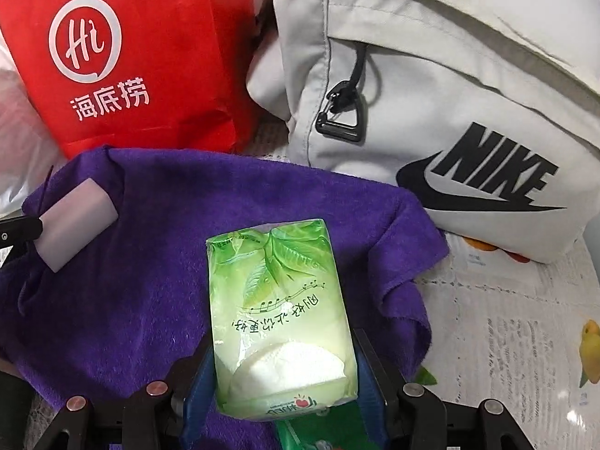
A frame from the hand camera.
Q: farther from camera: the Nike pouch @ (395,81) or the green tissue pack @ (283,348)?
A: The more distant is the Nike pouch.
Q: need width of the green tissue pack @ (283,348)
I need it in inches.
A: I'd say 1.9 in.
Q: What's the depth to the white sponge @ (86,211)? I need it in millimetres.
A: Roughly 188 mm from the viewpoint.
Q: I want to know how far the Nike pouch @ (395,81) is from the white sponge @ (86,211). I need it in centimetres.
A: They're about 24.2 cm apart.
